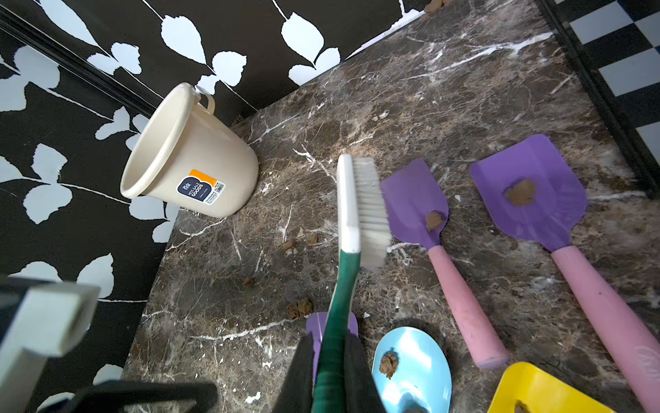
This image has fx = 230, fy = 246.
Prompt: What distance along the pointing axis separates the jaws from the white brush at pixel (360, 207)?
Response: Roughly 2.4in ahead of the tips.

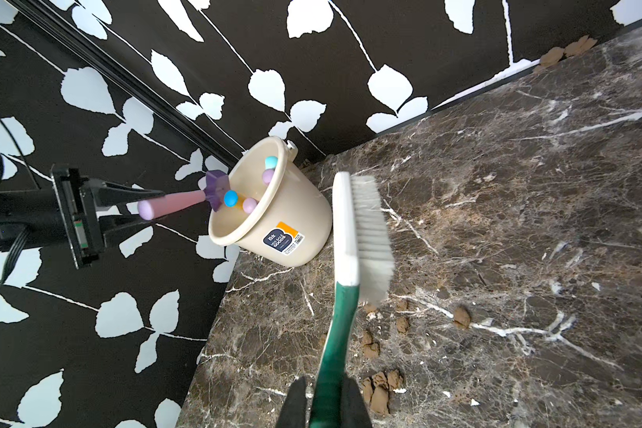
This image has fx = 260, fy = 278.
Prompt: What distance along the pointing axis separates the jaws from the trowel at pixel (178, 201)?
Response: Roughly 10.9in ahead of the tips.

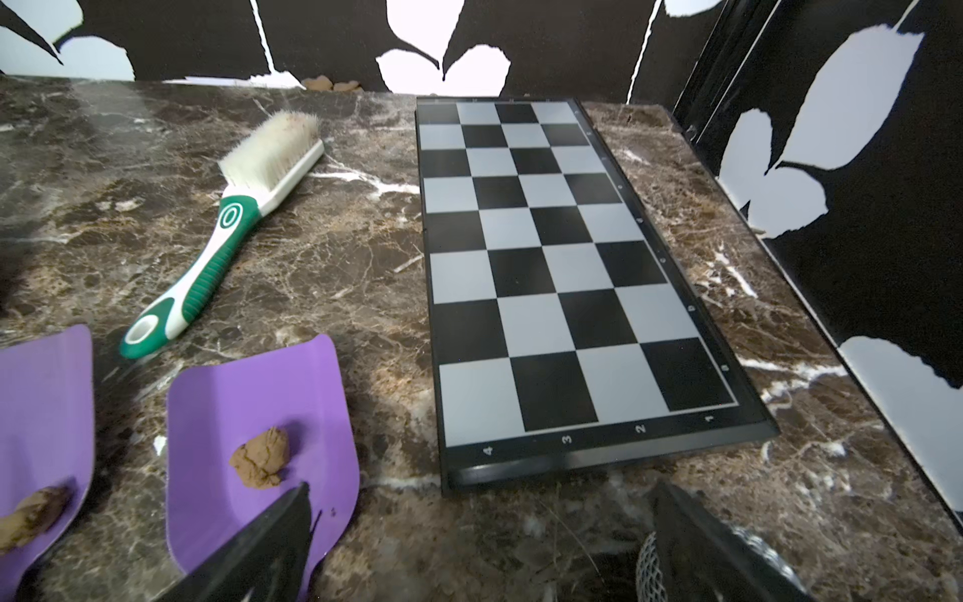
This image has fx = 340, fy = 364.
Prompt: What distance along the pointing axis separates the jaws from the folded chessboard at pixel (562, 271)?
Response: Roughly 4.5in ahead of the tips.

